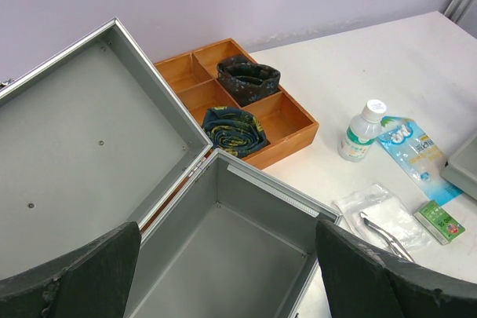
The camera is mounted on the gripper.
Were the white bottle at (365, 127) dragged directly away from the gripper, would it drift left or right in this view?

Right.

If each half of the frame held a separate inventory, which half's inventory, left or right, would be missing the white bottle at (365, 127)?

Left.

